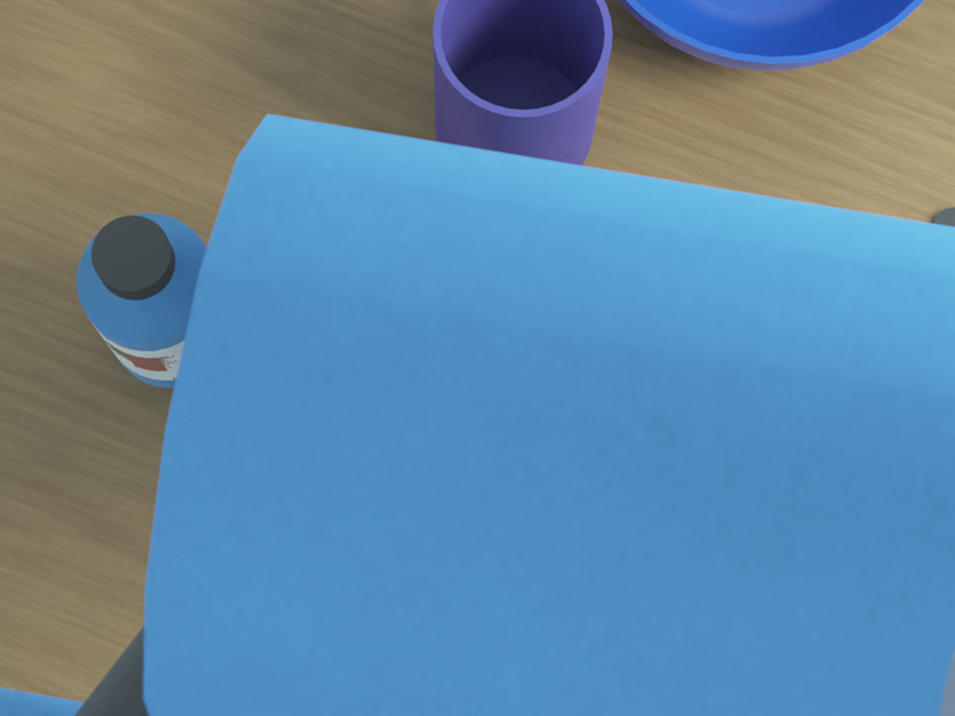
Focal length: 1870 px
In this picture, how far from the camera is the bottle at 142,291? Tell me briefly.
The bottle at 142,291 is at a depth of 707 millimeters.

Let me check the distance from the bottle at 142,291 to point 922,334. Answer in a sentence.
Between the bottle at 142,291 and point 922,334, the distance is 492 millimeters.

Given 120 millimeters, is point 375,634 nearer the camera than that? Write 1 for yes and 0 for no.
0

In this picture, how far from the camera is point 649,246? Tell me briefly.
The picture puts point 649,246 at a depth of 259 millimeters.

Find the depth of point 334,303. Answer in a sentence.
In this image, the depth of point 334,303 is roughly 248 millimeters.

